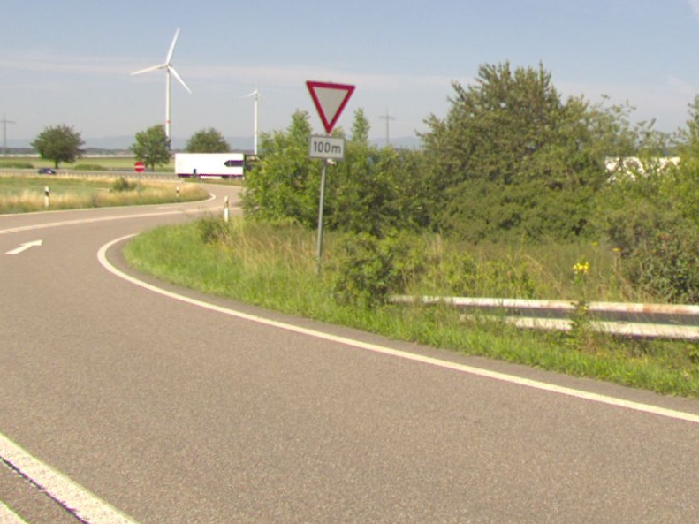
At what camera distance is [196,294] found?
13962 mm

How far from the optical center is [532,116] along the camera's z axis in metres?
40.2

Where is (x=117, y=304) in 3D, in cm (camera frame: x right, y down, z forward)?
(-310, 53, 1261)

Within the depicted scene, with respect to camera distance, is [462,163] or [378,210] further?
[462,163]

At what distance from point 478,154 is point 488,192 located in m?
2.26

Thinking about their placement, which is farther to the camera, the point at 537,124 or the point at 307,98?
the point at 537,124

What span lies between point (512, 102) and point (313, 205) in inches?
501

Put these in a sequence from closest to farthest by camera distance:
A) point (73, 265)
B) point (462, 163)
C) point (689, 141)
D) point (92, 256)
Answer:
1. point (73, 265)
2. point (92, 256)
3. point (689, 141)
4. point (462, 163)

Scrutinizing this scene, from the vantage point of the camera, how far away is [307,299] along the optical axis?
11.6 metres

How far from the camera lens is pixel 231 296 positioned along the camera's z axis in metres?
12.9

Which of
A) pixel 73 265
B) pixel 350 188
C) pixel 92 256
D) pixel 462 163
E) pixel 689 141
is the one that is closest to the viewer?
pixel 73 265

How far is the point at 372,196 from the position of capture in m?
34.4

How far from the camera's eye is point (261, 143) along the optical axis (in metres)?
35.7

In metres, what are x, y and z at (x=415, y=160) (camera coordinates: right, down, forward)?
(3.16, -4.60, 40.76)

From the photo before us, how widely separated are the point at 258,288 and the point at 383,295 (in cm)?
305

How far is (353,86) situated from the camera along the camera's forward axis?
41.4ft

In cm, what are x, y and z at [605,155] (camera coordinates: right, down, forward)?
(1082, -429, 3605)

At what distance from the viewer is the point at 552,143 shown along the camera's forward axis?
3858 cm

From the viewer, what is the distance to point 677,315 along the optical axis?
9900 millimetres

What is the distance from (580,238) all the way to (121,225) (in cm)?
1869

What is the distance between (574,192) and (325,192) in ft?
37.2

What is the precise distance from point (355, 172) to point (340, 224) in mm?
1967

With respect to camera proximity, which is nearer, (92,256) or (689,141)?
(92,256)
